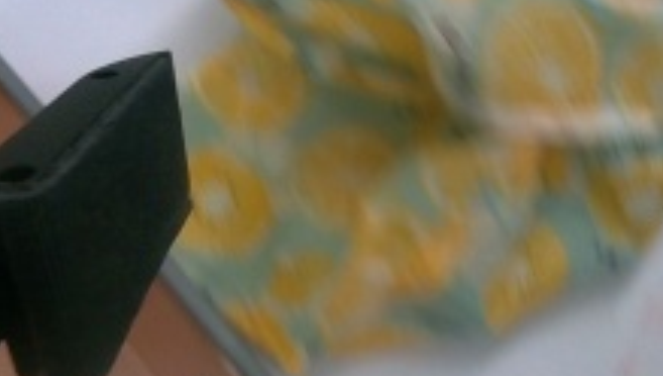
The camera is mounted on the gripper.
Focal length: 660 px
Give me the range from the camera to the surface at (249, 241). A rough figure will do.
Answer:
10 in
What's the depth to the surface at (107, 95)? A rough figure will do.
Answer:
3 in
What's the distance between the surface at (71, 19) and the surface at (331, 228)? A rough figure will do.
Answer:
6 in
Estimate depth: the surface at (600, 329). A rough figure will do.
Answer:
10 in
